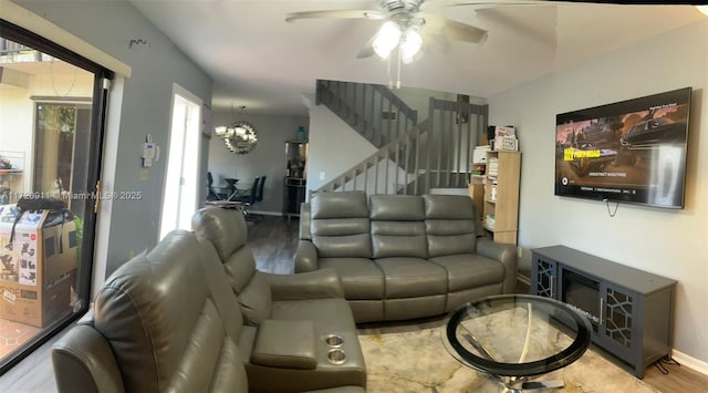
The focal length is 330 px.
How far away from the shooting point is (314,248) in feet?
9.78

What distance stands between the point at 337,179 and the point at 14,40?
3.37m

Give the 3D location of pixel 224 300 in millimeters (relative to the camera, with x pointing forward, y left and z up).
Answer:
(1520, 595, -476)

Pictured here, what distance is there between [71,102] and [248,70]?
199 centimetres

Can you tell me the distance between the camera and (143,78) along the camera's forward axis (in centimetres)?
273

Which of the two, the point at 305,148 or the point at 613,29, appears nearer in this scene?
the point at 613,29

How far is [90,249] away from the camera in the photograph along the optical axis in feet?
8.09

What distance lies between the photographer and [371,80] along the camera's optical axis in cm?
407

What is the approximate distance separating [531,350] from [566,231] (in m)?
1.79

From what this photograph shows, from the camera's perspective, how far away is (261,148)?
26.5ft

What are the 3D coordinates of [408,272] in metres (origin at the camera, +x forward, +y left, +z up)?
(2.76, -0.45, -0.63)

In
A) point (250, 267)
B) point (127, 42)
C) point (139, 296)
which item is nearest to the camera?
point (139, 296)

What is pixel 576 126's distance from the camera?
3029mm

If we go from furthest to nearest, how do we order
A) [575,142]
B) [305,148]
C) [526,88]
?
[305,148]
[526,88]
[575,142]

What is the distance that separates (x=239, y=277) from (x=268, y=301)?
0.91 feet

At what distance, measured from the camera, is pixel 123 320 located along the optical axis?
2.71 feet

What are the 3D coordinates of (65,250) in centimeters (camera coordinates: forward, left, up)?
(236, 205, -39)

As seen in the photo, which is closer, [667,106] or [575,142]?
[667,106]

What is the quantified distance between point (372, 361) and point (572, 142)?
2627 mm

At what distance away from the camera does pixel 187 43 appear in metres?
3.10

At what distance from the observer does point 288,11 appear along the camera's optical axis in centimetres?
235

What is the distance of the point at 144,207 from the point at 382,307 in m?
2.27

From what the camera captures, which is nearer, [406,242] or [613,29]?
[613,29]
